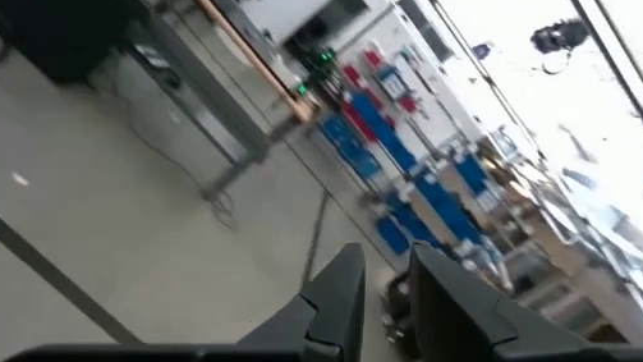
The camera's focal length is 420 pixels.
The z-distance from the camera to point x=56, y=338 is 1.36 meters.
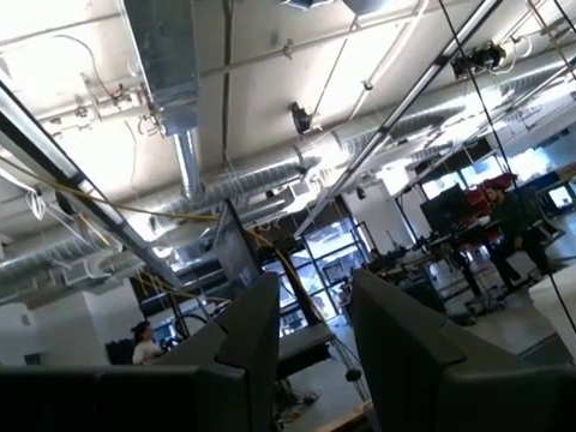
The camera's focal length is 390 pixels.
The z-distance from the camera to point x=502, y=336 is 3.31 meters.
